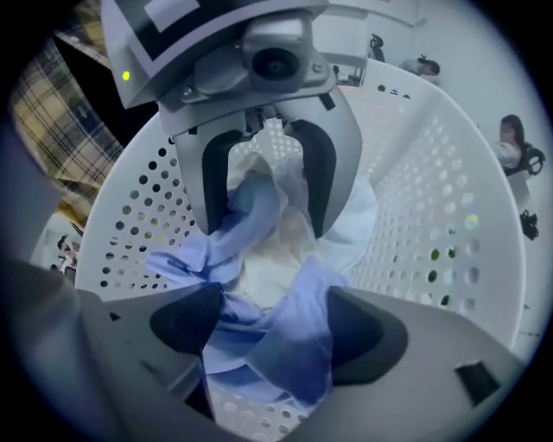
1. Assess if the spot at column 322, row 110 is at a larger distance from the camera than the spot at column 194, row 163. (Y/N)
N
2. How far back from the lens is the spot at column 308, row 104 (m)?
Roughly 0.058 m
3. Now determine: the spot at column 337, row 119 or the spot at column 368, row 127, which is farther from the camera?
The spot at column 368, row 127
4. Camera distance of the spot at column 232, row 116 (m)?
Roughly 0.060 m
